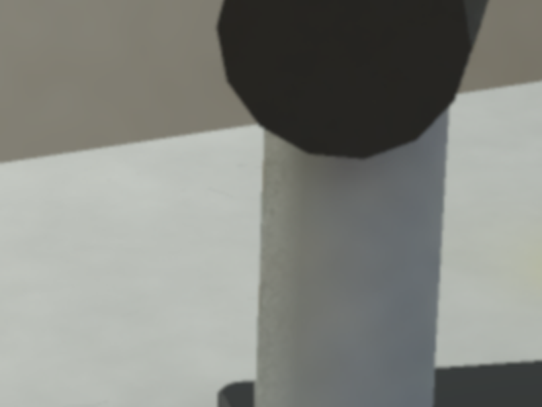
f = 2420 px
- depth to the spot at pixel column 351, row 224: 52.0 cm.
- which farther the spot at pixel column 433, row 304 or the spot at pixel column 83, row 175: The spot at pixel column 83, row 175.
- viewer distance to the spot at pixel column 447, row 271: 92.9 cm.
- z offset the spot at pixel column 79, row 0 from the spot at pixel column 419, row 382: 243.4 cm.
